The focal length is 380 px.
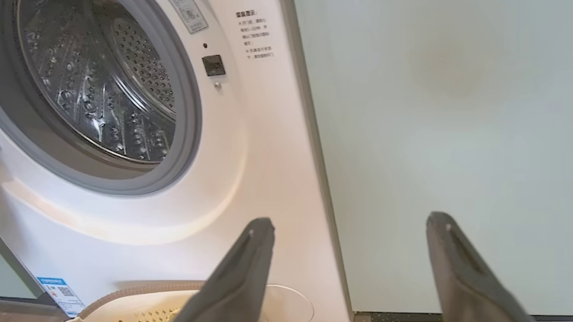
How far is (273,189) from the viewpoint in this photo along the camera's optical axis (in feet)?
1.619

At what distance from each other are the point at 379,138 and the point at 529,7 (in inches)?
7.59

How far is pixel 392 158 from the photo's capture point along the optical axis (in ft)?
1.390

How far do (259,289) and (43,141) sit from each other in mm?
626

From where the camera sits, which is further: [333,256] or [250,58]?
[333,256]

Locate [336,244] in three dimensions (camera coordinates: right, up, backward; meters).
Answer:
(0.071, -0.120, -0.523)

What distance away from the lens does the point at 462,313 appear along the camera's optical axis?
76mm

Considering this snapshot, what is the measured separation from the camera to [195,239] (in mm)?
586

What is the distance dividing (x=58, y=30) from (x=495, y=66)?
56.1 cm

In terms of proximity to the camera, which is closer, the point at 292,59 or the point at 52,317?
the point at 292,59

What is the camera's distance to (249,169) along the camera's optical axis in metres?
0.487

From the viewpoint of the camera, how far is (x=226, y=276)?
85 millimetres

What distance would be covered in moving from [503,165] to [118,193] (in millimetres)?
541

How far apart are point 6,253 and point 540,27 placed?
93.2cm

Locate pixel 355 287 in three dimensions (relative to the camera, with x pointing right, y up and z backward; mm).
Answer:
(105, -193, -550)

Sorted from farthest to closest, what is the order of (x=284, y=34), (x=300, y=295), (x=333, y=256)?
(x=300, y=295)
(x=333, y=256)
(x=284, y=34)

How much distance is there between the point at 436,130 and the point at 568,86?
13.7 centimetres

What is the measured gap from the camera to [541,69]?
329 mm

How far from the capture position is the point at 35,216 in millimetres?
661

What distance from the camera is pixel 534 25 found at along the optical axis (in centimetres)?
31.4

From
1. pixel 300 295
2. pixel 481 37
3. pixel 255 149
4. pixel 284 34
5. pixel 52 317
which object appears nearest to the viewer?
pixel 481 37

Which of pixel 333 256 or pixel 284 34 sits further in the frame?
pixel 333 256

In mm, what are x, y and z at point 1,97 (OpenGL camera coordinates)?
(-390, 87, -579)
